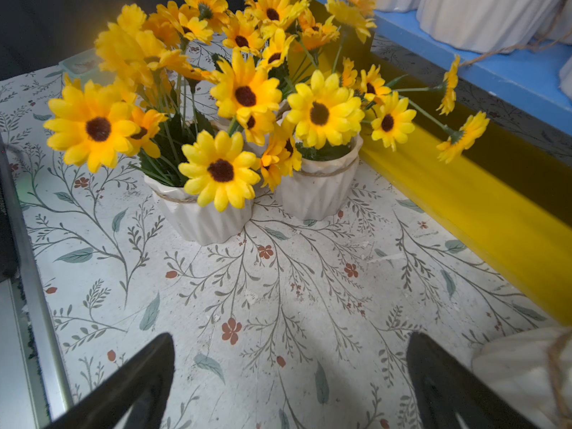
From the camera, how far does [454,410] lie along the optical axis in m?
0.072

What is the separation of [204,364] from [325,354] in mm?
101

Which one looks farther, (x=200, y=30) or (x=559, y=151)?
(x=559, y=151)

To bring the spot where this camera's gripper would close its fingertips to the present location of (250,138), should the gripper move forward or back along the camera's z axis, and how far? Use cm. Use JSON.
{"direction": "forward", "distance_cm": 5.3}

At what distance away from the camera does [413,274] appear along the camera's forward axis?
0.798 ft

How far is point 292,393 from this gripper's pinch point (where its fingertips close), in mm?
127

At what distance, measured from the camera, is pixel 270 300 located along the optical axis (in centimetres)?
23.0

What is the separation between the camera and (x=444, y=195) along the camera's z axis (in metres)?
0.286

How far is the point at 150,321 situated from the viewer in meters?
0.220

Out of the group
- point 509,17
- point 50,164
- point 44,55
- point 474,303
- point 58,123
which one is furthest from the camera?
point 44,55

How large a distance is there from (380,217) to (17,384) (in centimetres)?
35.1

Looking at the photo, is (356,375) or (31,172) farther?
(31,172)

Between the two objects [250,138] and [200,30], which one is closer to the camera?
[250,138]

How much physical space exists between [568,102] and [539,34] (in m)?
0.070

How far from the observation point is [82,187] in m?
0.297

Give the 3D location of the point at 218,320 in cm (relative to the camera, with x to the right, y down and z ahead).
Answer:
(-6.0, 8.8, 22.1)

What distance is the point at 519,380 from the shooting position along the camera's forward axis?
0.155 m

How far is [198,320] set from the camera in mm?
221

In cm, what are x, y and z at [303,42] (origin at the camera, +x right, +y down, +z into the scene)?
(1.5, -12.9, 19.2)

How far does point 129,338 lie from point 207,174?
0.176m

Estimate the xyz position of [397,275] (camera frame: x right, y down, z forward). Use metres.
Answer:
(0.114, 0.058, 0.242)

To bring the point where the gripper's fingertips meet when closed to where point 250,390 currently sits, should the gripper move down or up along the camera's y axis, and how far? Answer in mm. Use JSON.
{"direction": "down", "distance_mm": 81}

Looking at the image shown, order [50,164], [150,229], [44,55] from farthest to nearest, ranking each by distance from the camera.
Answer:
[44,55] > [50,164] > [150,229]

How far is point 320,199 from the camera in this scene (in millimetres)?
241

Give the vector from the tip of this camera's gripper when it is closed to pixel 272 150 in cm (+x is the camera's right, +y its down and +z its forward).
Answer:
(-1.3, -9.0, 6.7)

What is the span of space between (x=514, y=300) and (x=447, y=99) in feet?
0.648

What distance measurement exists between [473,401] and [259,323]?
18.0 cm
